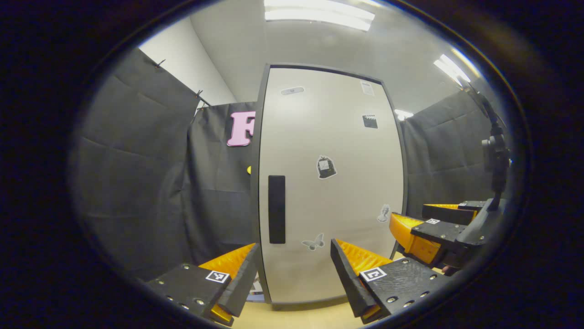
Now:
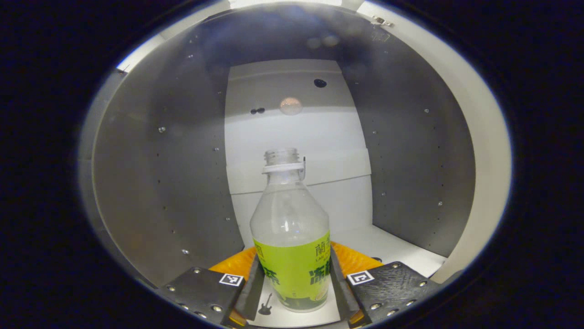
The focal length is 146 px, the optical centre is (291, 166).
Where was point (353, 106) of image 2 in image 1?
hidden
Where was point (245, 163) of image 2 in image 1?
hidden
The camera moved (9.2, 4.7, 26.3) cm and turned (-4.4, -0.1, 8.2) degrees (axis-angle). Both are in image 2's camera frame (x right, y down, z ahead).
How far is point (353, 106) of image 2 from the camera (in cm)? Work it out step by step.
Match in image 1: hidden, so can't triangulate
Depth: about 38.0 cm
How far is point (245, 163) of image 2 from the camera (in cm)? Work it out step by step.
Match in image 1: hidden, so can't triangulate
Depth: about 36.0 cm
